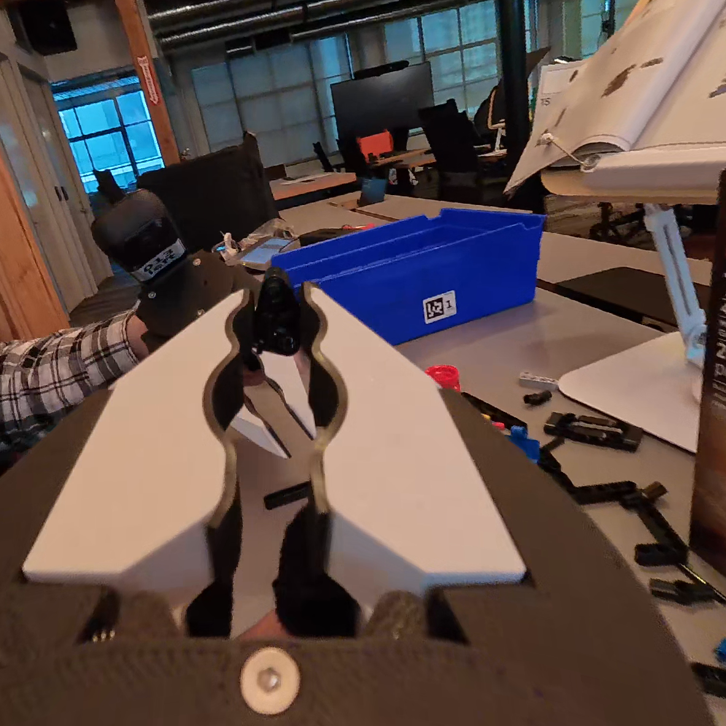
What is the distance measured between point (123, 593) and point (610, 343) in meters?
0.53

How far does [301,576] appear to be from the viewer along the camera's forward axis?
0.29 m

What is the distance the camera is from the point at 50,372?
1.307 ft

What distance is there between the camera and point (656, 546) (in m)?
0.29

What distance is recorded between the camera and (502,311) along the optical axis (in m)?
0.64

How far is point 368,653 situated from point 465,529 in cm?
2.5

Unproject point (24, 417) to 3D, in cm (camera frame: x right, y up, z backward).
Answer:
(-30.4, -4.9, -39.7)

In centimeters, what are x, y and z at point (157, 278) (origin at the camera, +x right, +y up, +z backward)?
(-15.2, 6.2, -33.5)

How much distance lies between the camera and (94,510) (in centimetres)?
6.6

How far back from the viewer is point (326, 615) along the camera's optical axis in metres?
0.27

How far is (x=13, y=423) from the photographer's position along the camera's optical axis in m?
0.40

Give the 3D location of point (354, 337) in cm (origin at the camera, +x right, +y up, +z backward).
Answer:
(-0.3, 0.6, -11.0)

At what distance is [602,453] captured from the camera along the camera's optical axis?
0.37 m

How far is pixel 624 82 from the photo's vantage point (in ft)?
1.23

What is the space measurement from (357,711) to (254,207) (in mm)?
1288
